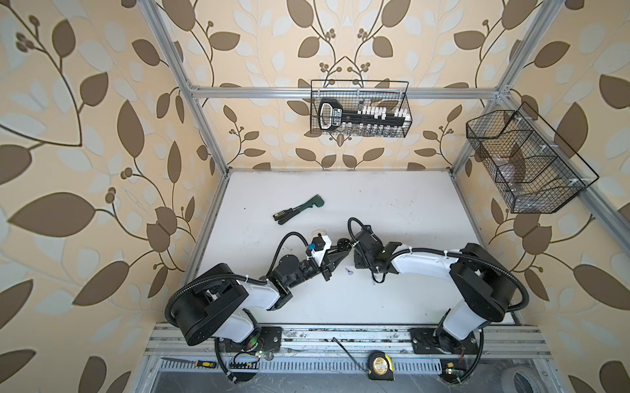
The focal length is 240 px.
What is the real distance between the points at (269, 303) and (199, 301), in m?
0.20
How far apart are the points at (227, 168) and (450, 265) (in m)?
1.12
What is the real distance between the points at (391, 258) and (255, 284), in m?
0.34
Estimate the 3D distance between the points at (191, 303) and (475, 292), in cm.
52.7
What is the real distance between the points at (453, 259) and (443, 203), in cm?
66.0
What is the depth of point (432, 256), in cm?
54.6
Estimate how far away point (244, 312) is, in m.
0.67
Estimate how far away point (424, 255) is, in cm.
56.5
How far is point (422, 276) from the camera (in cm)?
56.7
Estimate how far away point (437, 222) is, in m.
1.03
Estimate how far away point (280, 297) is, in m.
0.64
